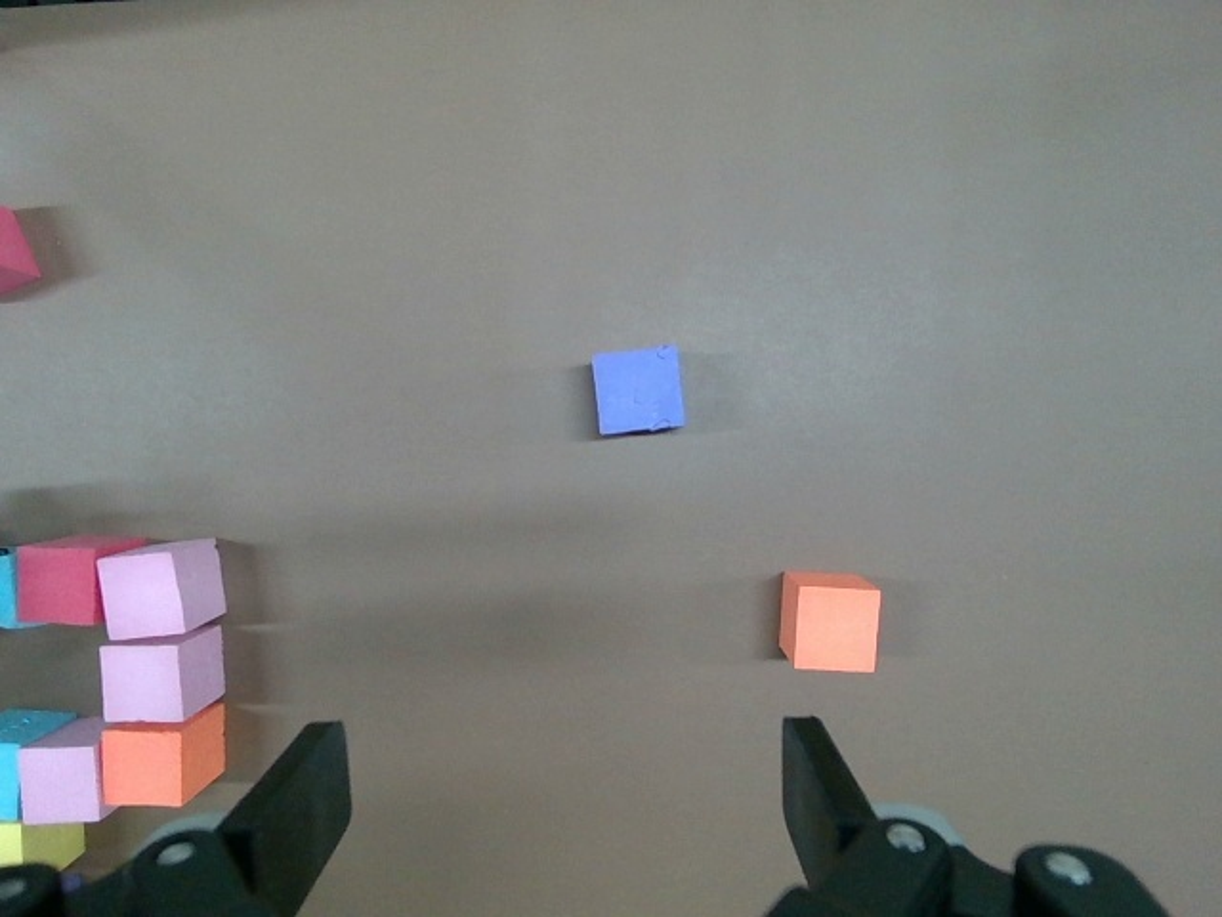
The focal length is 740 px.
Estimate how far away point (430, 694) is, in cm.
61.1
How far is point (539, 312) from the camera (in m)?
0.591
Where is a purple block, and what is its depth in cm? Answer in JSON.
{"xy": [163, 591], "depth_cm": 55.3}
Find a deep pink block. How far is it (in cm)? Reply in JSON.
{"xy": [58, 572], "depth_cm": 55.1}
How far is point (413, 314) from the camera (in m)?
0.594
